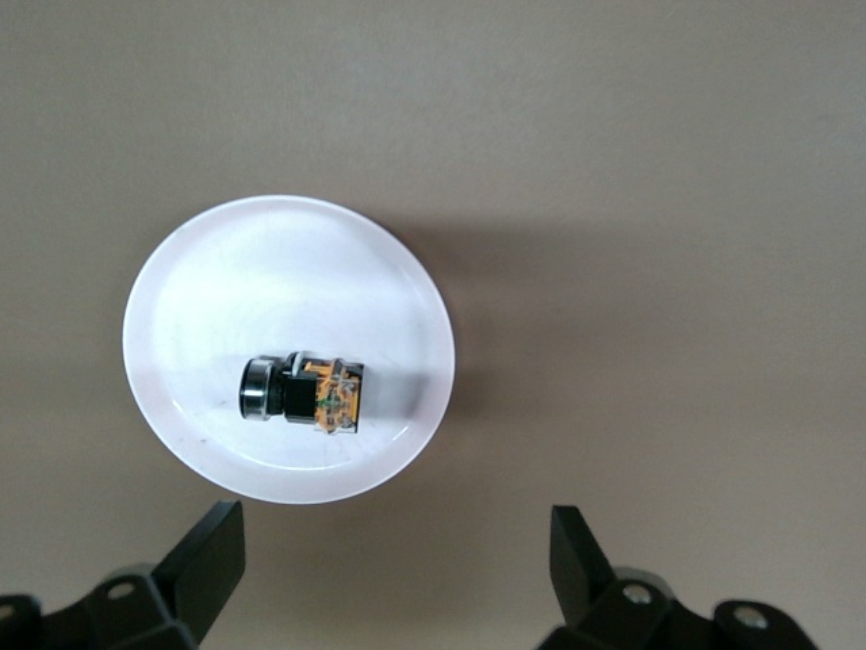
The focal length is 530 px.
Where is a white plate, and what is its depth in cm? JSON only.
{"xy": [275, 276], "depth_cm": 29.9}
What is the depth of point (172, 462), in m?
0.333
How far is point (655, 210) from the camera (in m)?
0.297
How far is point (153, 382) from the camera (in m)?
0.304
